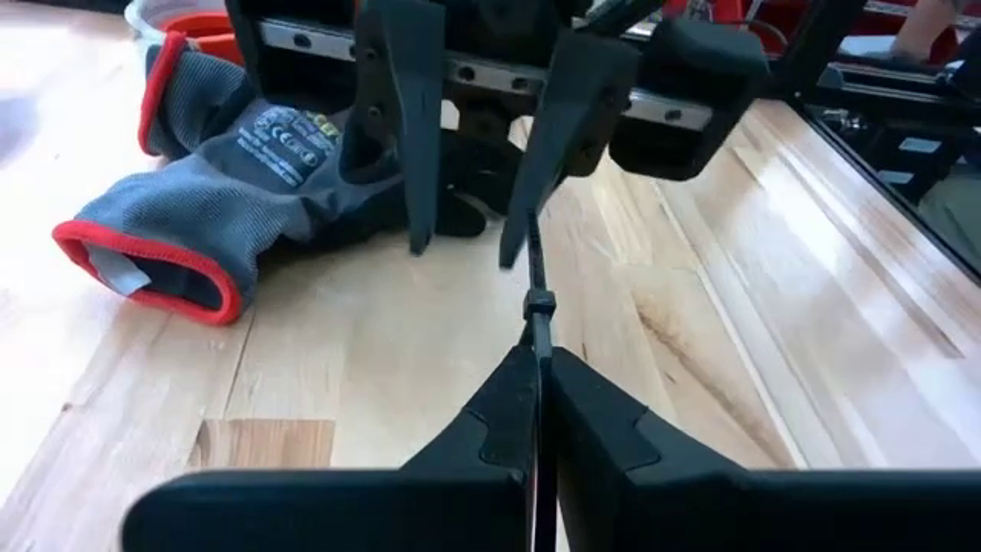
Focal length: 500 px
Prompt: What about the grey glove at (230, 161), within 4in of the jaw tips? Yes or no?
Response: No.

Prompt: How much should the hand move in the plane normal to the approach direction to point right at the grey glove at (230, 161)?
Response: Move the gripper 5.4in left and 1.1in up.

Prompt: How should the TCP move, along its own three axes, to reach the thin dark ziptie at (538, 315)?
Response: It needs 0.0in left, 0.4in up and 0.1in forward.

